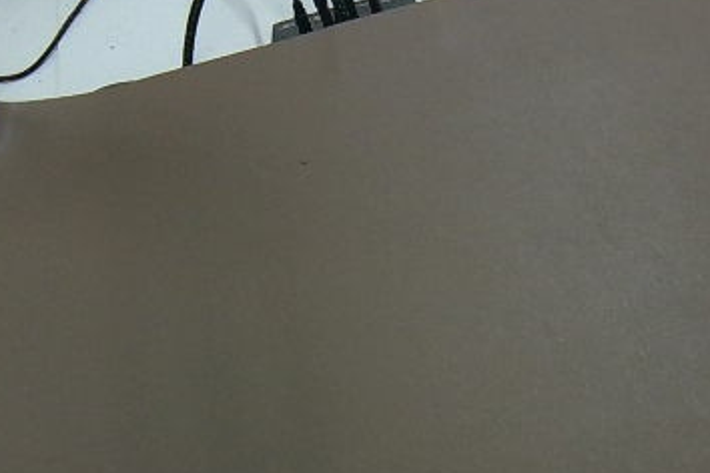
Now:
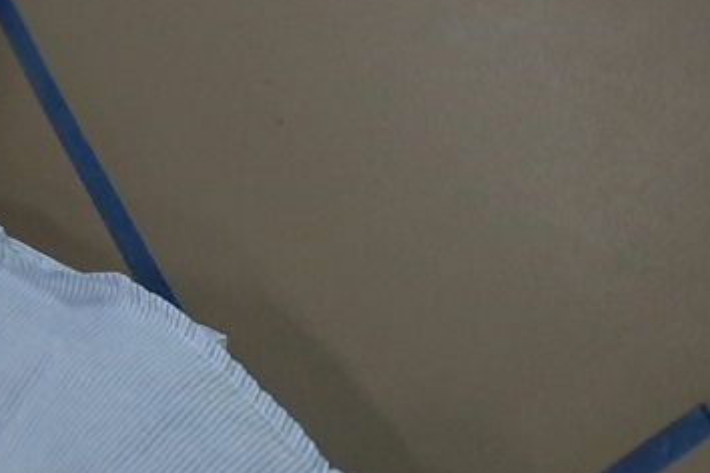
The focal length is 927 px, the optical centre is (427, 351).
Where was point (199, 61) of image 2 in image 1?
[49, 393]
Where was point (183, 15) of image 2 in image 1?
[60, 337]
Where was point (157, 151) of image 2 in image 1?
out of view
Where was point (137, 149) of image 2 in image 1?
out of view
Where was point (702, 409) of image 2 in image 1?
out of view
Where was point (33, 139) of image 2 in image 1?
out of view
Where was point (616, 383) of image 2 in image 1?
out of view
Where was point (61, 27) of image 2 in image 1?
out of view
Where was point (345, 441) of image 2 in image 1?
out of view
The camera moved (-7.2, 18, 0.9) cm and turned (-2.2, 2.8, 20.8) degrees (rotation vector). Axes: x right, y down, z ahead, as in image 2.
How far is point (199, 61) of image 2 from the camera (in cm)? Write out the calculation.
In image 1: (49, 393)
Lens distortion: small
Corrected for the turn = (49, 393) rotated by (2.2, -2.8, -20.8) degrees = (32, 501)
Parallax in y = 501 - 61 = 440 px
Pixels from centre = 501 - 351 = 150 px
Depth = (focal length × move down - pixels from centre × move ahead) / parallax = (927 × 18 - 150 × 0.9) / 440 = (16686 - 135) / 440 = 16551 / 440 = 37.6 cm
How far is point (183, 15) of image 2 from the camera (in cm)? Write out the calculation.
In image 1: (60, 337)
Lens distortion: small
Corrected for the turn = (60, 337) rotated by (2.2, -2.8, -20.8) degrees = (21, 444)
Parallax in y = 444 - 15 = 429 px
Pixels from centre = 444 - 351 = 93 px
Depth = (focal length × move down - pixels from centre × move ahead) / parallax = (927 × 18 - 93 × 0.9) / 429 = (16686 - 83.7) / 429 = 16602.3 / 429 = 38.7 cm
